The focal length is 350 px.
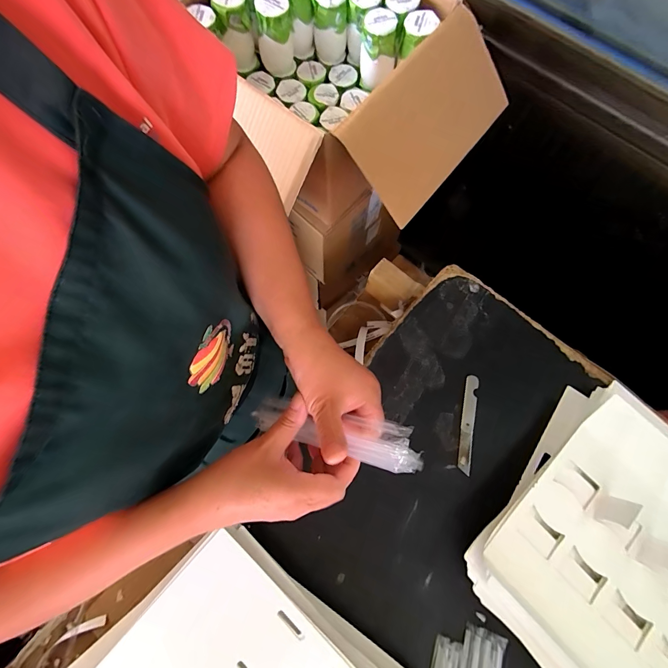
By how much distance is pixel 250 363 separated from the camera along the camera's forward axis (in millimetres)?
370

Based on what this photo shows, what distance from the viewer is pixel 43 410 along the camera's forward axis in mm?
174

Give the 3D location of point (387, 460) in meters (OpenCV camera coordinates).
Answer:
(0.042, 0.100, 0.278)

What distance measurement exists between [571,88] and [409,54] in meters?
0.32

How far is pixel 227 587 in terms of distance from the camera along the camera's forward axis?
0.42m

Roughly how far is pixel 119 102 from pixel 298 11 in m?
0.55

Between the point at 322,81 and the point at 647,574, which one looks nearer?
the point at 647,574

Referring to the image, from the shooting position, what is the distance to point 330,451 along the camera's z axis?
256 millimetres

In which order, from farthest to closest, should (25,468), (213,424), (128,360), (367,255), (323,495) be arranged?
(367,255) > (213,424) > (323,495) > (128,360) > (25,468)

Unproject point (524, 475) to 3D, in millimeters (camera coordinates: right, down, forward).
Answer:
(279, 207, 513)

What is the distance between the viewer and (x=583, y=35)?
1.936 ft

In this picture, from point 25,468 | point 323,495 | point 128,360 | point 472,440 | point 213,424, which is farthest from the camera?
point 472,440

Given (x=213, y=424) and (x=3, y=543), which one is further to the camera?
(x=213, y=424)

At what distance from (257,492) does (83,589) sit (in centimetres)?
16.0

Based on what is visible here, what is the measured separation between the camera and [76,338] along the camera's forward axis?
18.5 cm

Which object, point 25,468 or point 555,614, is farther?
point 555,614

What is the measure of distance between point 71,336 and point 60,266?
0.119ft

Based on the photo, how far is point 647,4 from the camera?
59.1 centimetres

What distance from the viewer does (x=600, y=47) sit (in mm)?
586

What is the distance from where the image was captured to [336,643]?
0.41m

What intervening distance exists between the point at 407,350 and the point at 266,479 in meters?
0.35

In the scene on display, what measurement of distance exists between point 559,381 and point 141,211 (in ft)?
1.99

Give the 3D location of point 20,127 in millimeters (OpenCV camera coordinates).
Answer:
(-140, -92, 156)
